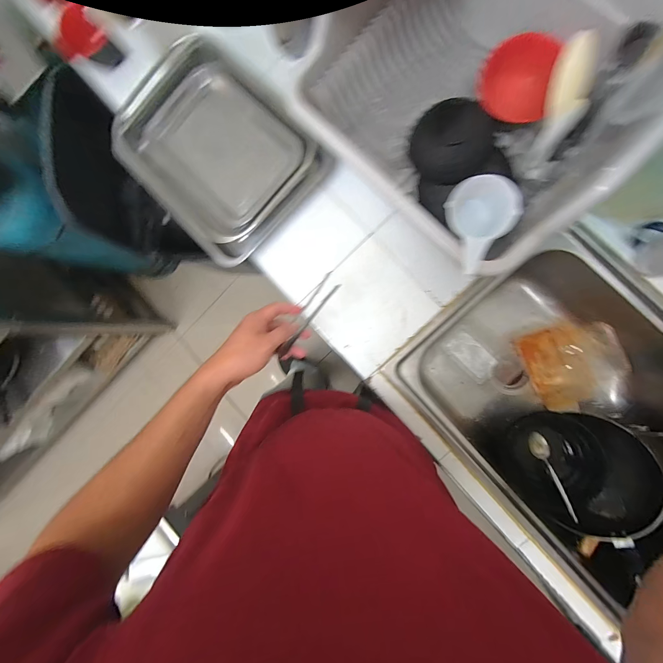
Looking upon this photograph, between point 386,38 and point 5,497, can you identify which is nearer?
point 386,38

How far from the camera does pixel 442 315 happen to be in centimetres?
54.8

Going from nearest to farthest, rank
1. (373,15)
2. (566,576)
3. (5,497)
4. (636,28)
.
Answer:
1. (636,28)
2. (373,15)
3. (566,576)
4. (5,497)

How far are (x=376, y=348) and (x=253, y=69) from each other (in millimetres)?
581

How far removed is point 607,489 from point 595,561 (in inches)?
5.88

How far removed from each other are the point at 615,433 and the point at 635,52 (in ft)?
1.935

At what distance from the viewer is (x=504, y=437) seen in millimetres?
688

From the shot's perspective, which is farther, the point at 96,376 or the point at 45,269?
the point at 96,376

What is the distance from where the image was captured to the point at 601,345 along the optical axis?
2.045 feet

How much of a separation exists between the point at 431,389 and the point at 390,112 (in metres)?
0.568

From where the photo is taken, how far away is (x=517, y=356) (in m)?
0.703

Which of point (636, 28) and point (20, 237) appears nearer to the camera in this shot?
point (636, 28)

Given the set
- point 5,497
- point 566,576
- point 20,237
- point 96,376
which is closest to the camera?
point 566,576

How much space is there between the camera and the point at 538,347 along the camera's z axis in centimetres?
68.6

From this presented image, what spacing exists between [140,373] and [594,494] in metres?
1.787

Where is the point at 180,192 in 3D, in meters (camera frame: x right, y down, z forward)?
(-0.284, -0.262, 0.562)

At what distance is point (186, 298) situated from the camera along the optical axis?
149.0 cm

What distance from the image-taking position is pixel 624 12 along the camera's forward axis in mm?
353

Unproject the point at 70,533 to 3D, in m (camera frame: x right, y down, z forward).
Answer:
(-0.228, 0.177, 0.261)

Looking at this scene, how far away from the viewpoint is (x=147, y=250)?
1008 millimetres

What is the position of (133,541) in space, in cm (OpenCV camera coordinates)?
(-19.4, 20.6, 29.3)

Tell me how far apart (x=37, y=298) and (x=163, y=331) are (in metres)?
0.498

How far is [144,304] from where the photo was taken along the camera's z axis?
1.386 m
